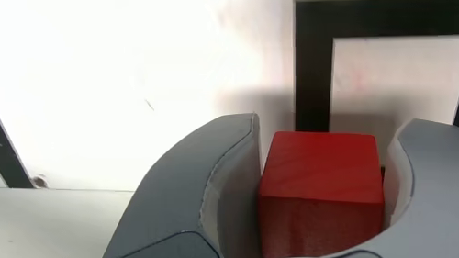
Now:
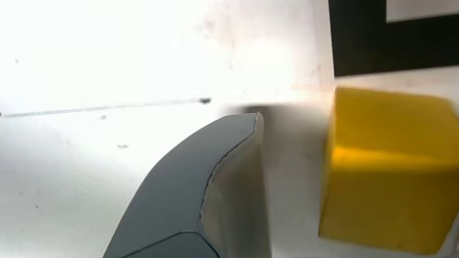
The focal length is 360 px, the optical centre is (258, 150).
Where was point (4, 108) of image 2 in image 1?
[51, 184]
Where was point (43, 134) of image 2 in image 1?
[77, 202]
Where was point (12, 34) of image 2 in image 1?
[73, 140]
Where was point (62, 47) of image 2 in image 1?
[110, 152]
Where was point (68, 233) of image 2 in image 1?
out of view
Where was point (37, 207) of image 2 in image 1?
[54, 251]
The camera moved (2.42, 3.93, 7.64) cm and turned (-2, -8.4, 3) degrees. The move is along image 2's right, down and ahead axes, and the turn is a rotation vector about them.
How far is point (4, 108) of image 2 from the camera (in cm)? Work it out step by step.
In image 1: (51, 184)
Lens distortion: small
Without the rotation = (51, 184) rotated by (2, 8.4, -3) degrees = (118, 178)
Parallax in x = 118 - 4 = 114 px
Pixels from centre = 118 - 258 = -140 px
Depth = (focal length · move right - pixels from centre · move ahead) / parallax = (360 · 2.42 - (-140) · 7.64) / 114 = (871.2 - (-1069.6)) / 114 = 1940.8 / 114 = 17.0 cm
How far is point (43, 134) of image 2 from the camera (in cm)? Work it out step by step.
In image 1: (77, 202)
Lens distortion: small
Without the rotation = (77, 202) rotated by (2, 8.4, -3) degrees = (142, 194)
Parallax in x = 142 - 43 = 99 px
Pixels from centre = 142 - 258 = -116 px
Depth = (focal length · move right - pixels from centre · move ahead) / parallax = (360 · 2.42 - (-116) · 7.64) / 99 = (871.2 - (-886.24)) / 99 = 1757.44 / 99 = 17.8 cm
